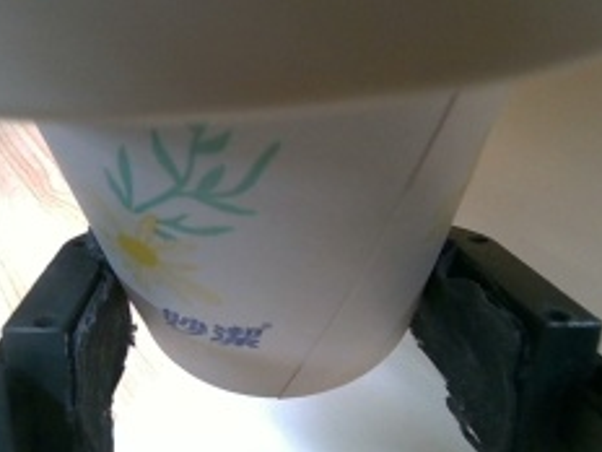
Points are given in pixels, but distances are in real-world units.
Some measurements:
[request] Give an estimate of the distance between point 203,287 and point 530,305. Reply in plain English.
[reply] Measured point to point, point 203,287 and point 530,305 are 4.1 cm apart.
[request] How much distance separates the camera from point 219,196? Reply in plain English.
[reply] The camera depth at point 219,196 is 5.6 cm.
[request] Work out how far point 585,419 is from the camera's viewpoint. Reply in plain English.
[reply] Seen from the camera, point 585,419 lies at a depth of 7.2 cm.
[request] For this image, determine the depth of point 530,305. Reply in plain English.
[reply] Point 530,305 lies at roughly 7.6 cm from the camera.
[request] Need to know how much deeper point 406,380 is than point 203,287. Reply in plain English.
[reply] With point 203,287 set to zero depth, point 406,380 sits at 11.6 cm.
